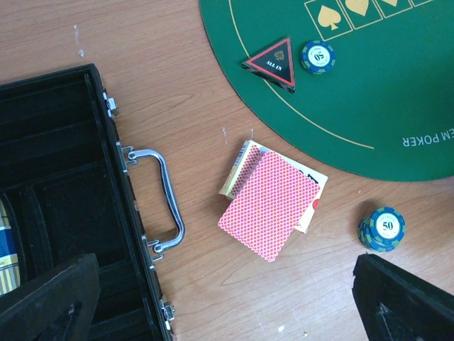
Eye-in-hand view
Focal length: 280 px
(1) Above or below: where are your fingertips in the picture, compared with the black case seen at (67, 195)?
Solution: In the picture, the fingertips are below the black case seen at (67, 195).
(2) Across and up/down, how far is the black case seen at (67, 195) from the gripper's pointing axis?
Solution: Move the gripper 16.1 centimetres to the left and 6.7 centimetres down.
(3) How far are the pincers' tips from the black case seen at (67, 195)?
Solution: Around 24.3 centimetres, I'd say.
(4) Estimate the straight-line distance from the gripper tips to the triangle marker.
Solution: Around 27.6 centimetres, I'd say.
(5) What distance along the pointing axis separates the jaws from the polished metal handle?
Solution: Roughly 13.8 centimetres.
